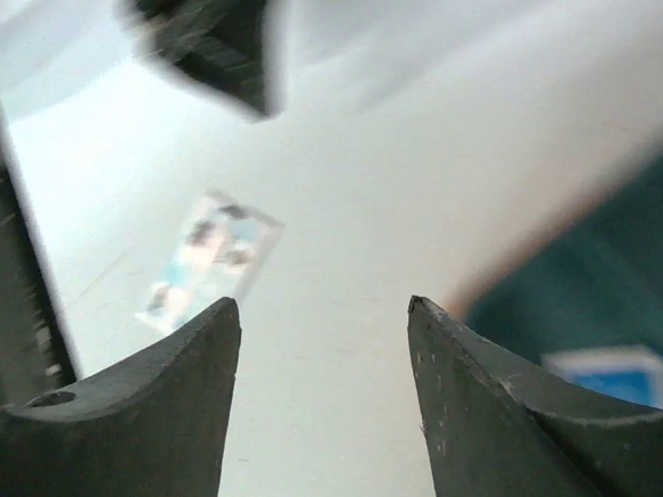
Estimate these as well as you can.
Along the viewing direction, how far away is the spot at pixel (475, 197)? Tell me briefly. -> 34.0 centimeters or so.
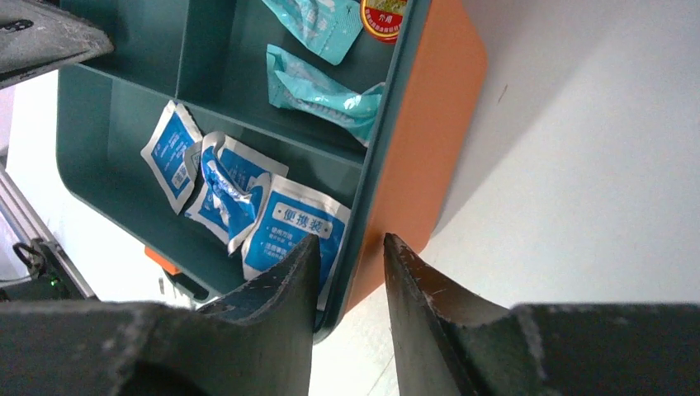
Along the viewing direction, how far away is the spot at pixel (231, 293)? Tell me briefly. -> 8.5 centimeters or so.
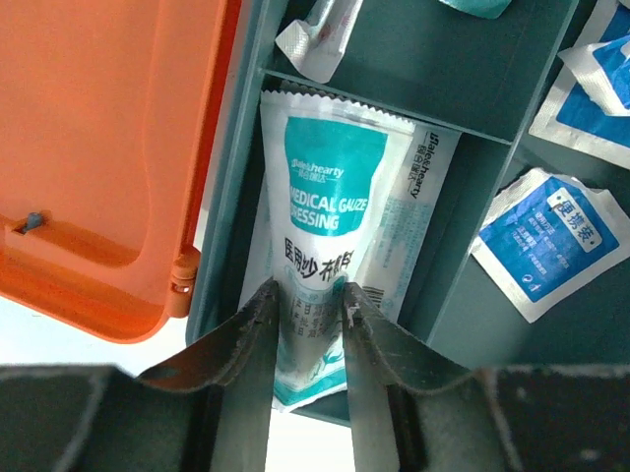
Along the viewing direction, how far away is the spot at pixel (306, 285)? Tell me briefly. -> 13.1 centimeters or so.
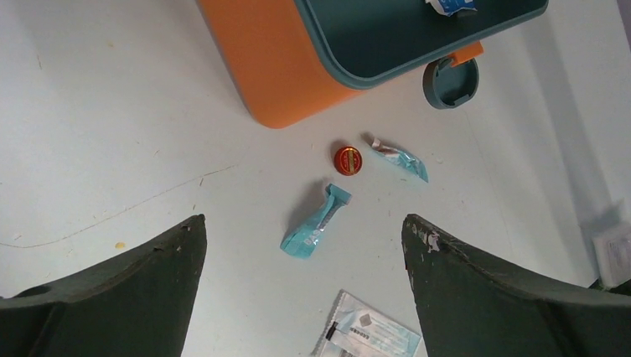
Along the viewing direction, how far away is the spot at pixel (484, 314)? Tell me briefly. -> 8.1 centimeters or so.
